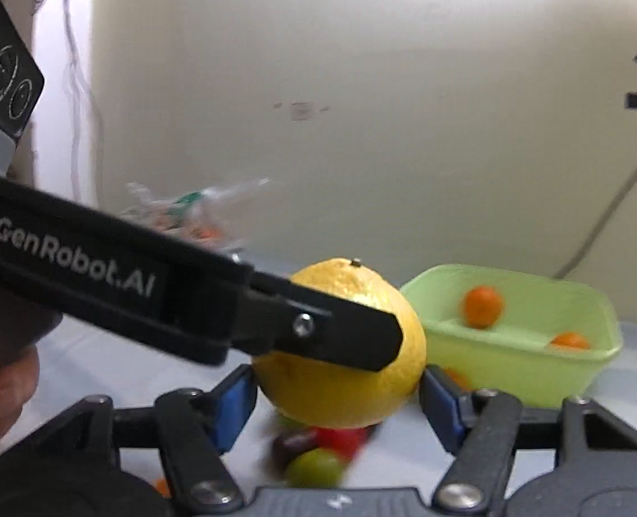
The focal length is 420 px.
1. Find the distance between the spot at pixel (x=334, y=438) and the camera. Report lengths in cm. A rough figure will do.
21 cm
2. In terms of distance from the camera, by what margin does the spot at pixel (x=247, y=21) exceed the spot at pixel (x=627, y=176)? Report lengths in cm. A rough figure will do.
20 cm
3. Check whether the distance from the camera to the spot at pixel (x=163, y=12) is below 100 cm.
yep
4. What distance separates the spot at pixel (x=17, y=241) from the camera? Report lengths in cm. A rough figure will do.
6 cm
